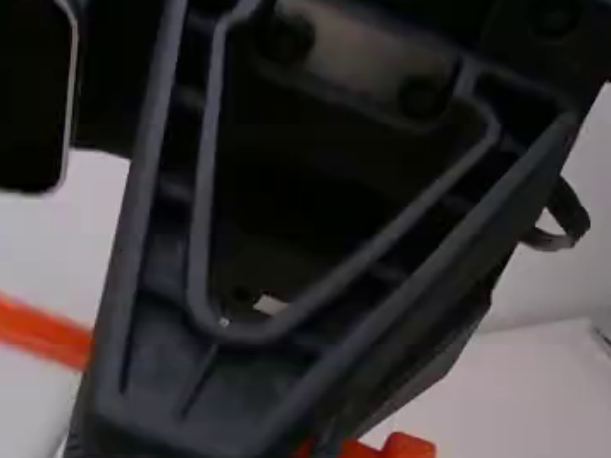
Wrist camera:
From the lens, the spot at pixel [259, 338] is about 64 millimeters away.
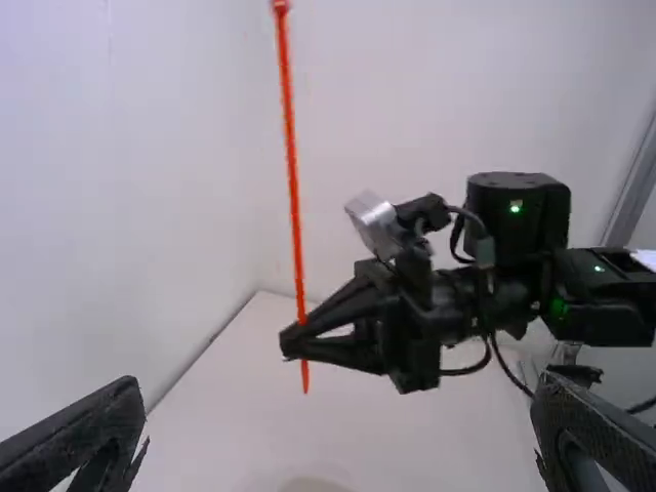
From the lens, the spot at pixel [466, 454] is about 678 millimeters away.
